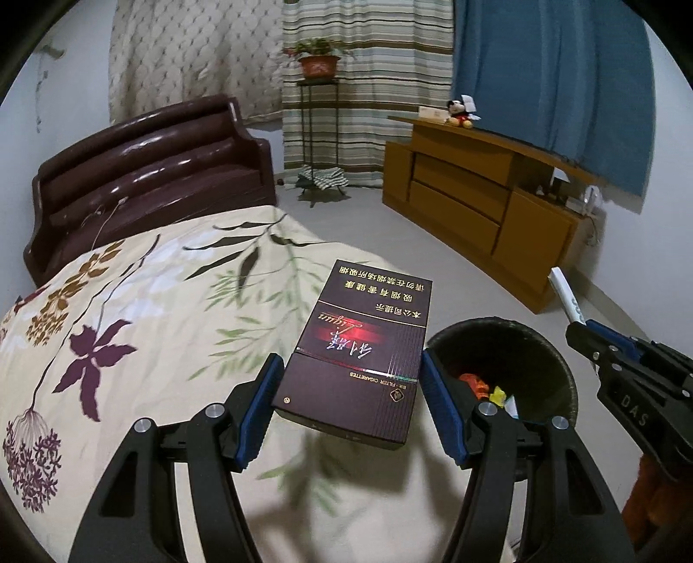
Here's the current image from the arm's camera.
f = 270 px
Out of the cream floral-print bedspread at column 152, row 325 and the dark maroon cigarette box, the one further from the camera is the cream floral-print bedspread.
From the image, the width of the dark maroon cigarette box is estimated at 5.3 cm.
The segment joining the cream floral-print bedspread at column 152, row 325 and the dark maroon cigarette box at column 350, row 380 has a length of 22.4 cm.
